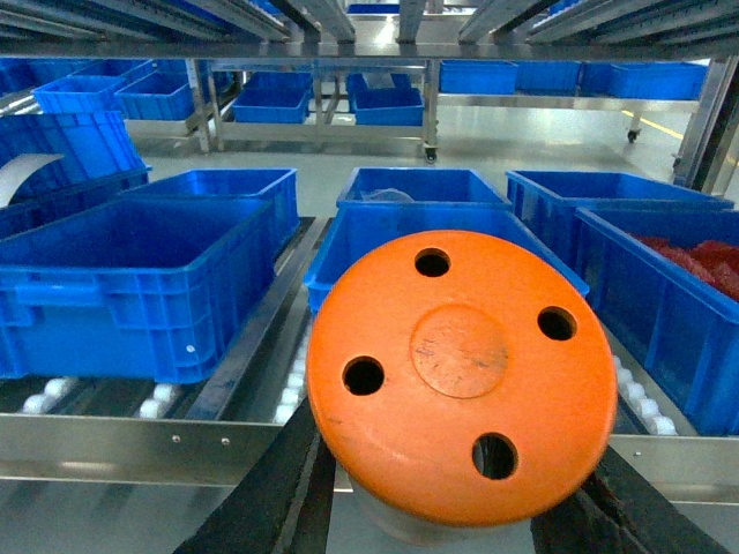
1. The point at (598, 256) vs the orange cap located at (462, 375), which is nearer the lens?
Going with the orange cap located at (462, 375).
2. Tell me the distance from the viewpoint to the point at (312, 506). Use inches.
About 2.8 in.
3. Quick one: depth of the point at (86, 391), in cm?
Close to 62.8 cm.
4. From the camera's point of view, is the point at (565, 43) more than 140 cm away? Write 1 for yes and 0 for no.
0
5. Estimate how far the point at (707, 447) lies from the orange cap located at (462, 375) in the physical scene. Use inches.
23.3 in
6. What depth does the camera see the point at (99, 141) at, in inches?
The depth is 45.4 in.
